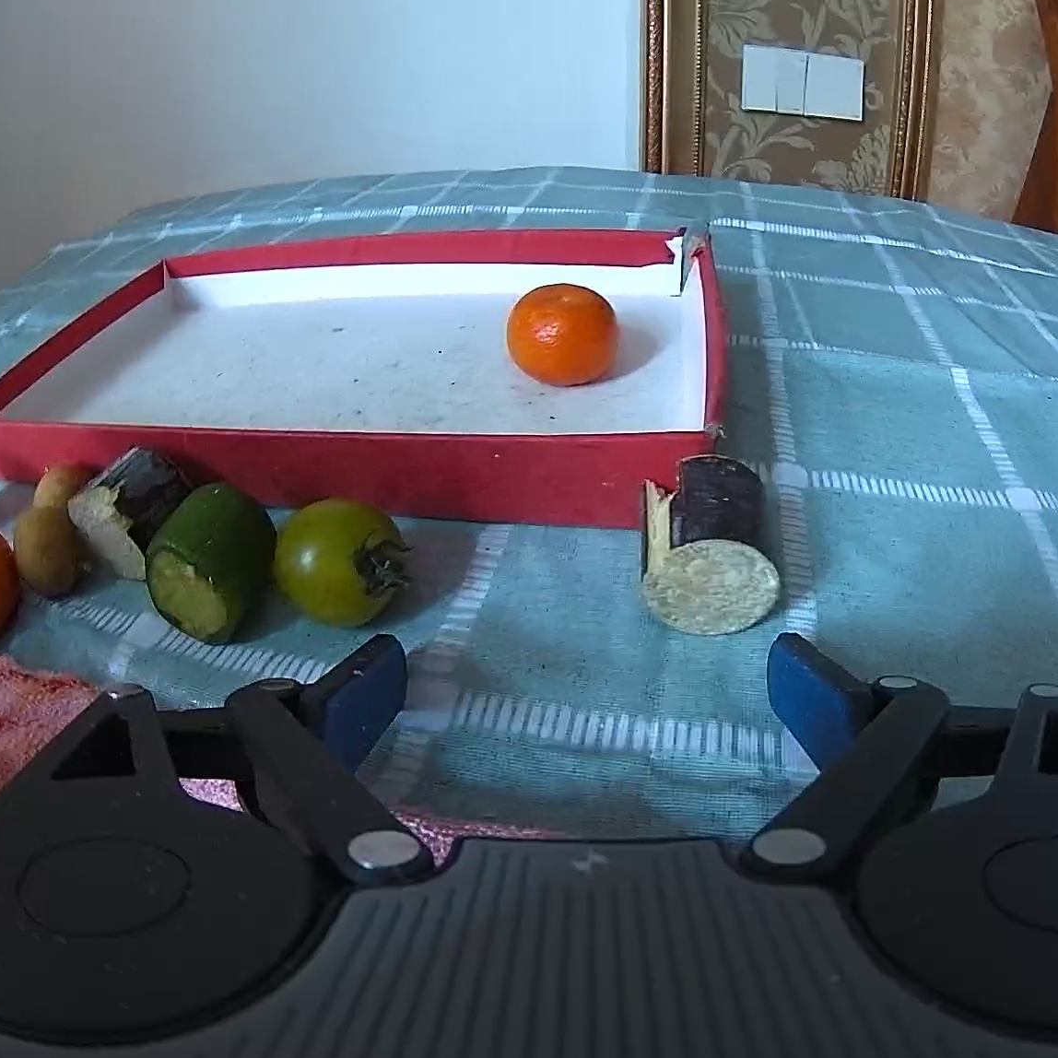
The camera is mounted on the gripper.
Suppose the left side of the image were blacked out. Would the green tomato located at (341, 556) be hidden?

Yes.

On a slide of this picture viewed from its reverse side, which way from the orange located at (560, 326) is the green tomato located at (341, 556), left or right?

Right.

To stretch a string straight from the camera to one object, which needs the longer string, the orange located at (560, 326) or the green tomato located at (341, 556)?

The orange.

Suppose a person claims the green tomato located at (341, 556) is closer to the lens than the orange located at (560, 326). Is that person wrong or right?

Right.

